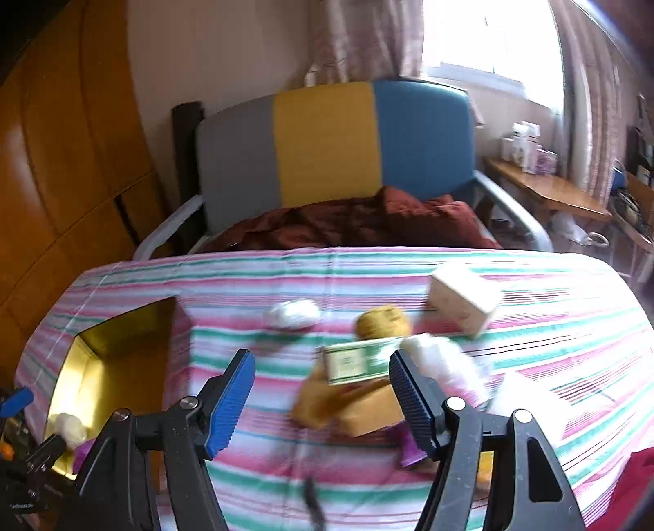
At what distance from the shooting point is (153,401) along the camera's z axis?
0.248 m

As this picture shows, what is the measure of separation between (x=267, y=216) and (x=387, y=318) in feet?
1.769

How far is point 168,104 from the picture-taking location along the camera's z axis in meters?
0.910

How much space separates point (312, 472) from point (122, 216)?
55.30 inches

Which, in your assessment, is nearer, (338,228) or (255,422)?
(255,422)

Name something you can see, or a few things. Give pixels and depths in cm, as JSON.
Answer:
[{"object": "white roll", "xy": [444, 360], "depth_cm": 18.8}, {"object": "tan pouch", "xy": [323, 402], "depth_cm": 19.1}, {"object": "white wad", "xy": [292, 313], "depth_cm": 30.2}, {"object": "cream box", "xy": [464, 300], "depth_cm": 27.9}, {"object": "green-and-white box", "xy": [354, 362], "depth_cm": 18.8}, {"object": "yellow ball", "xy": [382, 323], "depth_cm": 24.5}]

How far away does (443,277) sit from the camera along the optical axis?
0.305m

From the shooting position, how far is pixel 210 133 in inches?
33.25

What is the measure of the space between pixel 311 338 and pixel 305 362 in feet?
0.116

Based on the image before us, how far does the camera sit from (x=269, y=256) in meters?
0.469

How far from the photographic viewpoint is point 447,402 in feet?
0.237

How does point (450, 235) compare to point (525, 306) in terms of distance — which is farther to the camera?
point (450, 235)

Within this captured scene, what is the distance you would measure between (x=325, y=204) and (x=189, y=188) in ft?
2.282

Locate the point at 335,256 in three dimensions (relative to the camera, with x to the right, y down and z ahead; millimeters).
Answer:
(24, -50, 445)

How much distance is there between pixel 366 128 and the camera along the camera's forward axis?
76.1 cm

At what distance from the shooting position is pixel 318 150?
0.820m

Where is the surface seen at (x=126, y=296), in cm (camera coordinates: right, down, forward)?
(-43.9, 2.7, 43.9)

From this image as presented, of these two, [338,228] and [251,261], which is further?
[338,228]
